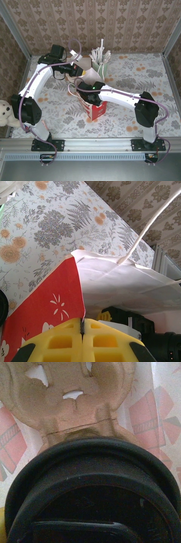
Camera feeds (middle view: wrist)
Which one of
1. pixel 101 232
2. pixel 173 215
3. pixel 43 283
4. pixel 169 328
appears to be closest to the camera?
pixel 43 283

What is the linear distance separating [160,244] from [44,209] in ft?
1.959

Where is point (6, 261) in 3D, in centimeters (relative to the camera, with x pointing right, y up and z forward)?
(-19.2, 2.3, 32.9)

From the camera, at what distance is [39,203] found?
1.471 ft

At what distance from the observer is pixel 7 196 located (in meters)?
0.159

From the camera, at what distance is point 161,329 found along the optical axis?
24.7 centimetres

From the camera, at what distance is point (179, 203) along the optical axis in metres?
0.629

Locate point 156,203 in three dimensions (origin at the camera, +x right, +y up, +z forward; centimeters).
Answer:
(27.9, 29.0, 65.9)

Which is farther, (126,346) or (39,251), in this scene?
(39,251)

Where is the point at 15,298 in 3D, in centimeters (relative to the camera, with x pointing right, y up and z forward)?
(-16.1, -5.9, 31.1)

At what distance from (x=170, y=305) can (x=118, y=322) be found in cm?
8.8

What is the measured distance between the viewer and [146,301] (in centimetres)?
24.2

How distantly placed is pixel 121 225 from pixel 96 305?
0.497 metres

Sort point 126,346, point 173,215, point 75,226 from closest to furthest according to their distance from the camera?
point 126,346 → point 75,226 → point 173,215

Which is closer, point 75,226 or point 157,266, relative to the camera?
point 75,226

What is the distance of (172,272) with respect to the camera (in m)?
0.770

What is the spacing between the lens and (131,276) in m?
0.189

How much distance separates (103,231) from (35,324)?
0.486 m

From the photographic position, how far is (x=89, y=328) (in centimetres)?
7.8

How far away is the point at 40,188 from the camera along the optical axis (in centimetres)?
47.5

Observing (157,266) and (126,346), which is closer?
(126,346)

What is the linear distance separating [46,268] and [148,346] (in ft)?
0.932

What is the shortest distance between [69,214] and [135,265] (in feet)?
1.317
